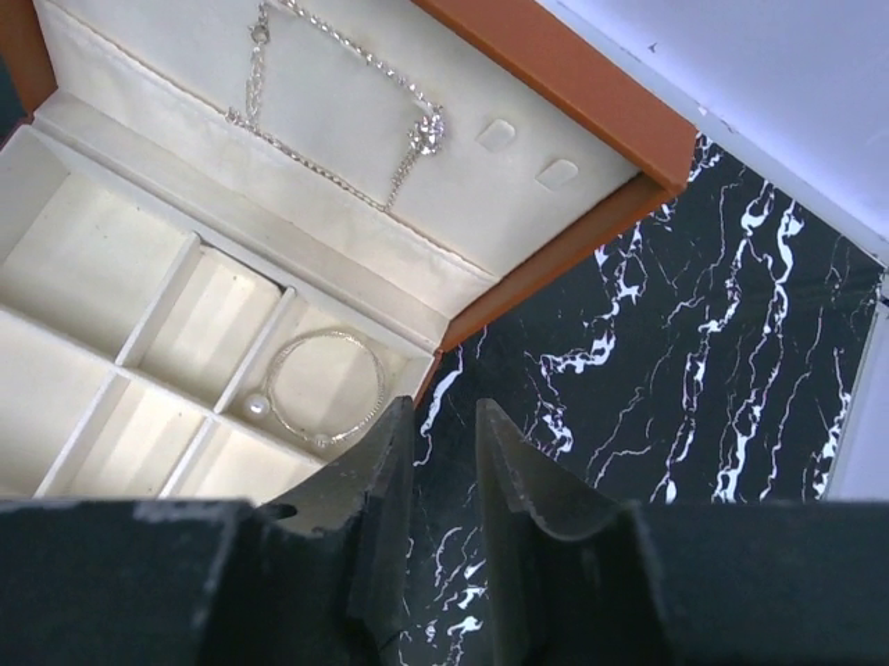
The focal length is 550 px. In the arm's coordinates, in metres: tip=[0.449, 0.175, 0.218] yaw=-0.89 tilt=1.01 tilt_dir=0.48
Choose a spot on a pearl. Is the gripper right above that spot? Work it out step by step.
Pearl: pixel (257, 408)
Spot straight below the gripper: (349, 404)
Gap right in the picture ~ -0.054 m
Gap up in the picture ~ -0.001 m
Picture right, in the arm's axes = (cos(yaw), sin(yaw)) = (cos(-0.89), sin(-0.89)) = (0.629, -0.777)
Picture up, in the arm's axes = (-sin(yaw), cos(yaw)) = (0.777, 0.629)
Move = gap right * picture right + gap up * picture up = -0.054 * (0.629, -0.777) + (-0.001) * (0.777, 0.629) = (-0.035, 0.041) m
New position = tip + move = (0.449, 0.175) + (-0.035, 0.041) = (0.414, 0.216) m
Length of the move = sqrt((-0.035)**2 + 0.041**2) = 0.054 m
Lined up (within 0.02 m)? 0.054 >= 0.02, so no
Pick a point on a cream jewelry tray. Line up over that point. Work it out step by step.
Cream jewelry tray: pixel (143, 322)
Spot straight below the gripper: (349, 404)
Gap right in the picture ~ -0.110 m
Gap up in the picture ~ 0.043 m
Picture right, in the arm's axes = (cos(yaw), sin(yaw)) = (cos(-0.89), sin(-0.89)) = (0.629, -0.777)
Picture up, in the arm's axes = (-sin(yaw), cos(yaw)) = (0.777, 0.629)
Move = gap right * picture right + gap up * picture up = -0.110 * (0.629, -0.777) + 0.043 * (0.777, 0.629) = (-0.036, 0.113) m
New position = tip + move = (0.449, 0.175) + (-0.036, 0.113) = (0.413, 0.288) m
Length of the move = sqrt((-0.036)**2 + 0.113**2) = 0.119 m
Lined up already (within 0.02 m)? 0.119 >= 0.02, so no
